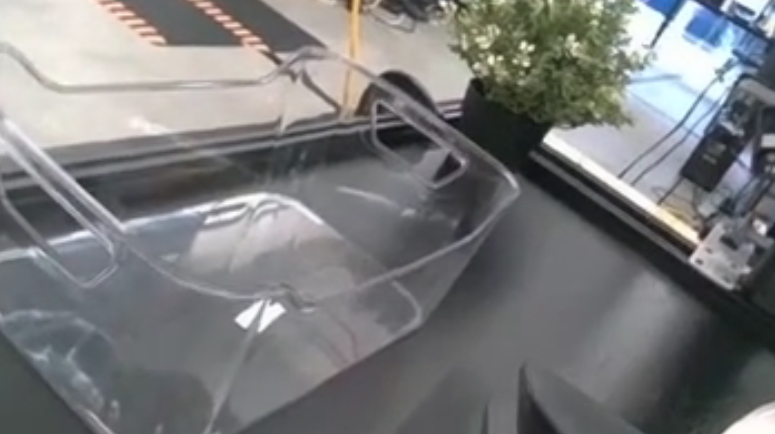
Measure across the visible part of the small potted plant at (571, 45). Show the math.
True size ≈ 13.3 cm
Endpoints: (470, 67), (629, 34)
Size in pixels = √((629 − 470)² + (67 − 34)²) = 162 px
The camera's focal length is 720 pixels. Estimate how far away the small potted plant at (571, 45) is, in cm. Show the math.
Depth = focal length × true size / size in pixels = 720 × 13.3 / 162 = 59.1 cm
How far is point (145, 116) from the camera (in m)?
0.40
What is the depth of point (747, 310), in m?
0.70
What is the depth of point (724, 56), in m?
4.29
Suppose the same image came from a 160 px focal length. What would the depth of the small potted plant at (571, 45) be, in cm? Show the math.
Depth = focal length × true size / size in pixels = 160 × 13.3 / 162 = 13.1 cm
